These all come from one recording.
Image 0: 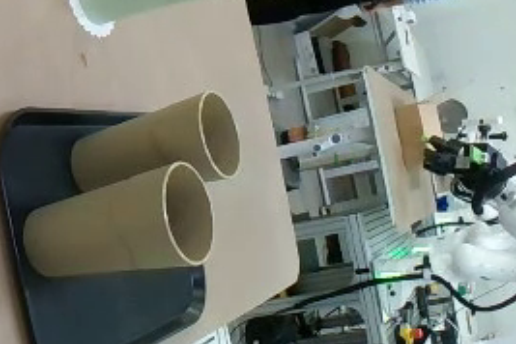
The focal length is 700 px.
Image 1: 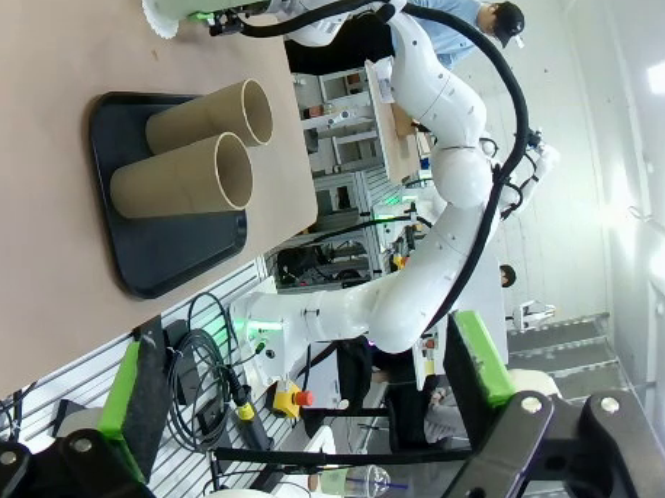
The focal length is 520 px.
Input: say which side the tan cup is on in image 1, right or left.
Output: left
